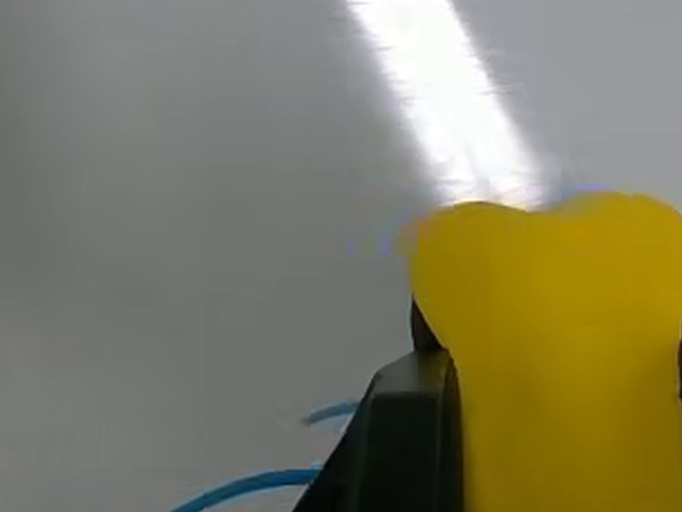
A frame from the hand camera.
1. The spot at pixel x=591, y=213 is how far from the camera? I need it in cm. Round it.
Its depth is about 10 cm.
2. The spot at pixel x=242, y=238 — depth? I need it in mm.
Depth: 131 mm.
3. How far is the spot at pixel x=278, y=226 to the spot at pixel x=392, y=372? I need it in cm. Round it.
About 5 cm, straight-line.
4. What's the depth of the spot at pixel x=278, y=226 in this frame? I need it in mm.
Somewhere near 131 mm.
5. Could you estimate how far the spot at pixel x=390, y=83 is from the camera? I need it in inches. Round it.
Roughly 5 in from the viewpoint.
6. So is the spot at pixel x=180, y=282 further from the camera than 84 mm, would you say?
Yep.
